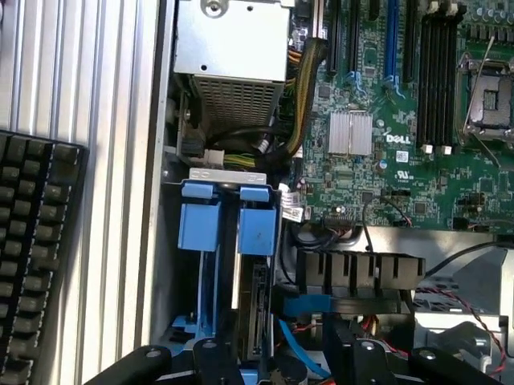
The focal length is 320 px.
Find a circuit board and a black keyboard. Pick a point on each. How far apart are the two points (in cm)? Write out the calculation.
Circuit board: at (459, 190), depth ≈ 33.0 cm
Black keyboard: at (42, 170), depth ≈ 29.5 cm
Offset in the image plane ≈ 41.7 cm
Depth offset = 33.0 − 29.5 = 3.5 cm
Straight-line distance = √(offset in the image plane² + depth offset²) = √(41.7² + 3.5²) = 41.8 cm
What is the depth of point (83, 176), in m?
0.320
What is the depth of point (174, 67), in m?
0.171
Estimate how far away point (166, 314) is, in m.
0.210
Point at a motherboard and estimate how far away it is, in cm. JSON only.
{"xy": [413, 122], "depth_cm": 32.8}
